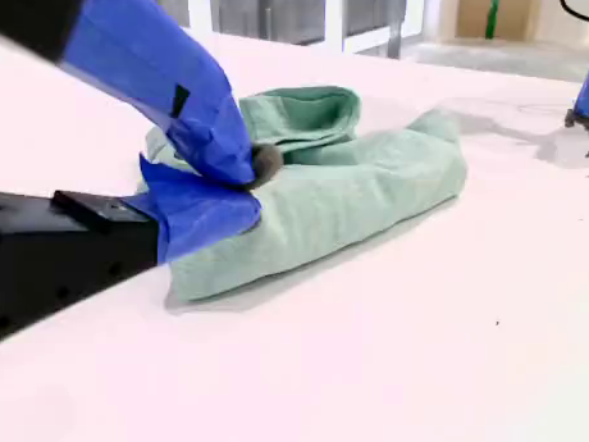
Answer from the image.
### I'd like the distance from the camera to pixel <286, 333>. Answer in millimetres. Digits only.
188

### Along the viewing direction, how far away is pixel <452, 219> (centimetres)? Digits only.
26.6

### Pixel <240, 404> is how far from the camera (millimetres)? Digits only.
160

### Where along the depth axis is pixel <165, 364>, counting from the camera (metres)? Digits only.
0.175

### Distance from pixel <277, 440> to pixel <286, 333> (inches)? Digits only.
1.8

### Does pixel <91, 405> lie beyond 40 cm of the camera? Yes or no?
No.

